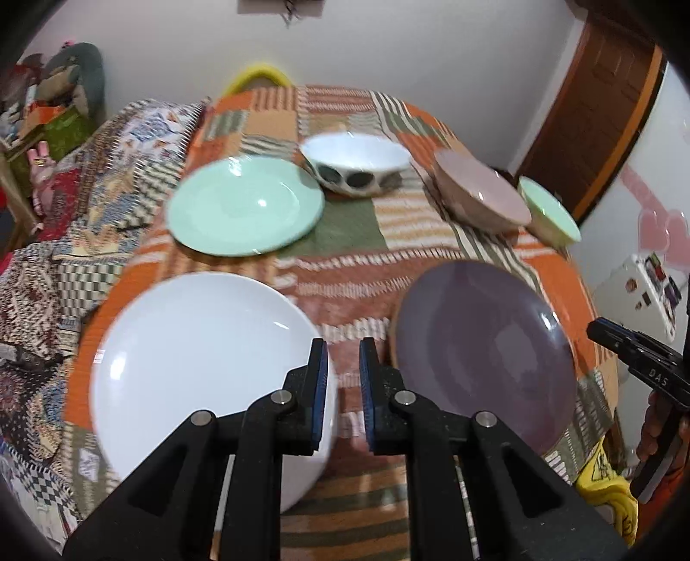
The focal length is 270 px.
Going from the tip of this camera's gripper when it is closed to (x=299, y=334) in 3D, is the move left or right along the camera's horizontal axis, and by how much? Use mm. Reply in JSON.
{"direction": "left", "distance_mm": 33}

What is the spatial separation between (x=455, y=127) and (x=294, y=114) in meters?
1.504

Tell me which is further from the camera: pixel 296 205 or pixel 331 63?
pixel 331 63

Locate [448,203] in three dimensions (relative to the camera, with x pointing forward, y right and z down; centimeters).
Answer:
(30.3, 12.7, -9.3)

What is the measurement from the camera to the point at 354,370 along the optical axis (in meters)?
0.182

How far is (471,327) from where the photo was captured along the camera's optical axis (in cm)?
20.1

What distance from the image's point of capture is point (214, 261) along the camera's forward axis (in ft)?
0.761

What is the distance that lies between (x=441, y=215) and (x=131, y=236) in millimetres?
472

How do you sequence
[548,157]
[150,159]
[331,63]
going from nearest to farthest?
[150,159] → [331,63] → [548,157]

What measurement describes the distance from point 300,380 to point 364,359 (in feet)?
0.087

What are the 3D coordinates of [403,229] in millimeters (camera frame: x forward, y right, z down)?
(279, 62, -54)

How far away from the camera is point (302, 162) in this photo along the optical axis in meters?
0.373

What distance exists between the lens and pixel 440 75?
1191 mm

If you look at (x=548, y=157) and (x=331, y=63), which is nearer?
(x=331, y=63)

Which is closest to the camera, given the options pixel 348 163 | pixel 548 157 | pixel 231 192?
pixel 231 192

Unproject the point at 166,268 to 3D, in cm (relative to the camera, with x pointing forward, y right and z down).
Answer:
(21.8, -17.8, -1.1)

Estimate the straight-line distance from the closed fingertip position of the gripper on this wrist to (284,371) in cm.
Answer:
6.9

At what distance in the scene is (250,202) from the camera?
0.291 meters

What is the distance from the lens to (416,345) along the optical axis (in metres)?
0.179

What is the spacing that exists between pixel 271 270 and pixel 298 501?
18.9cm

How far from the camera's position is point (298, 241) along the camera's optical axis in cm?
25.9

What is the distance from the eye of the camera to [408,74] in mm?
1166

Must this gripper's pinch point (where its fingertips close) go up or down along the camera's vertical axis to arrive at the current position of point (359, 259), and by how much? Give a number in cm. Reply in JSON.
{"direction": "up", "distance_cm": 5.3}

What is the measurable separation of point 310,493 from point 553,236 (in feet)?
1.381

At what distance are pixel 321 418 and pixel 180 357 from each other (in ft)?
0.498

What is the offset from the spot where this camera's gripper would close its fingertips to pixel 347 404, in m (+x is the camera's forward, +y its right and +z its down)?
(0.039, 0.001, 0.051)

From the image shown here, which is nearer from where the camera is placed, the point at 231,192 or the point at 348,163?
the point at 231,192
